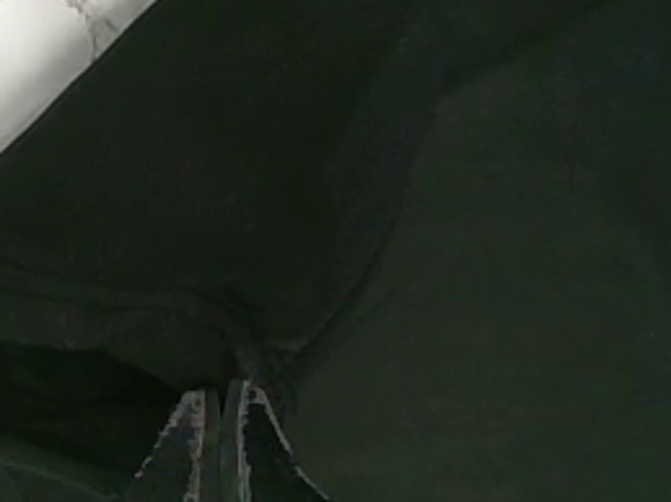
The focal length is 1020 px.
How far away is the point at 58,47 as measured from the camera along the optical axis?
0.20 metres

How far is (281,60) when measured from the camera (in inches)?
8.17

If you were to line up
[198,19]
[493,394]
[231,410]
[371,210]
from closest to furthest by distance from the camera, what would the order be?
1. [231,410]
2. [198,19]
3. [371,210]
4. [493,394]

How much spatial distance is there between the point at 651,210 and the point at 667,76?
3.2 centimetres

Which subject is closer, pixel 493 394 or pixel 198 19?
pixel 198 19

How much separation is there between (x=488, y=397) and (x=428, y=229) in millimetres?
48

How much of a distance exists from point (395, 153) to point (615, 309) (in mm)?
74

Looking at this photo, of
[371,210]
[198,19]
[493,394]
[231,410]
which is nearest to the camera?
[231,410]

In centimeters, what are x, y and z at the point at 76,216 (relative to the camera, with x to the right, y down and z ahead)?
(-5.4, -0.7, 20.6)

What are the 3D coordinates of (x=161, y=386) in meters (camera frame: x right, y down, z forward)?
(-0.039, 0.031, 0.225)

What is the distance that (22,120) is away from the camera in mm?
204

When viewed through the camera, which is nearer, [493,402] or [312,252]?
[312,252]

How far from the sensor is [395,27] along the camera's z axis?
8.33 inches

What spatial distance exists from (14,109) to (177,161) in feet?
0.11

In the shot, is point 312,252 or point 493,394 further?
point 493,394

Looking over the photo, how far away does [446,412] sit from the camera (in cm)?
25.1

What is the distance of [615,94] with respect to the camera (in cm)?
23.8

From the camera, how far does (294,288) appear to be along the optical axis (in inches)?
8.77

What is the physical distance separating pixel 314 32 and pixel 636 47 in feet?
0.25

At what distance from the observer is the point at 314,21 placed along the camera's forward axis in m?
0.21

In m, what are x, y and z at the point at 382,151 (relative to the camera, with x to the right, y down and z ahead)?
(0.009, -0.021, 0.219)

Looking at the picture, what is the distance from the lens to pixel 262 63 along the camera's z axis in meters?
0.21

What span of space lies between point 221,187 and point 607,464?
13.0 cm
